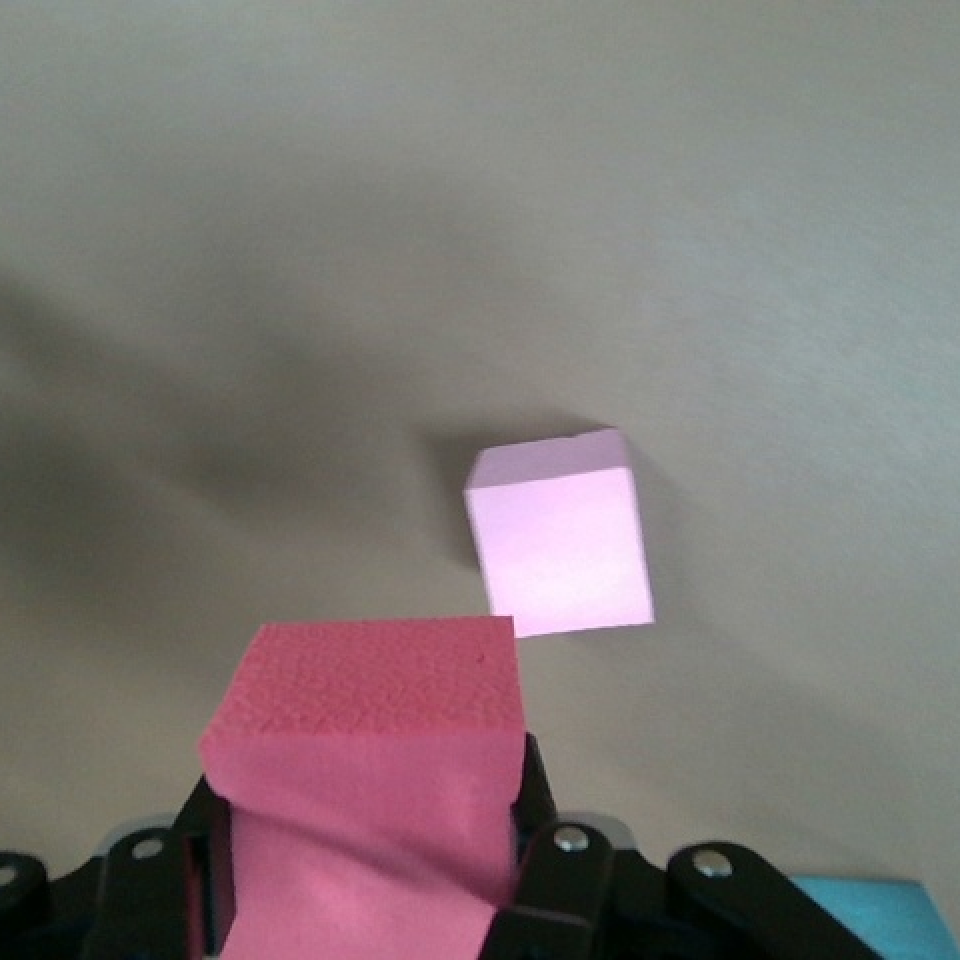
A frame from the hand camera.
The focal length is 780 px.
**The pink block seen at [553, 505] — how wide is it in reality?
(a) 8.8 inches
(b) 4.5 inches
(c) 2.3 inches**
c

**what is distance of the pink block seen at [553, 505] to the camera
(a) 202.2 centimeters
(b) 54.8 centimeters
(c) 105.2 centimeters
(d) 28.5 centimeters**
d

